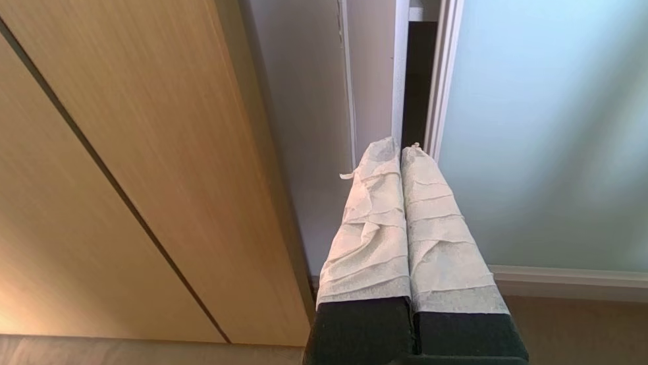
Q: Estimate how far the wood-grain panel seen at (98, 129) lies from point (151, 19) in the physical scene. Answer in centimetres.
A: 10.9
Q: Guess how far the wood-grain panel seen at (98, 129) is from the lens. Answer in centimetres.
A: 32.2
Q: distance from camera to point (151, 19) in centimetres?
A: 25.4
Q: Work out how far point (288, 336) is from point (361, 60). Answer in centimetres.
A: 42.8
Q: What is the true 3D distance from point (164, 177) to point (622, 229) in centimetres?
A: 68.5
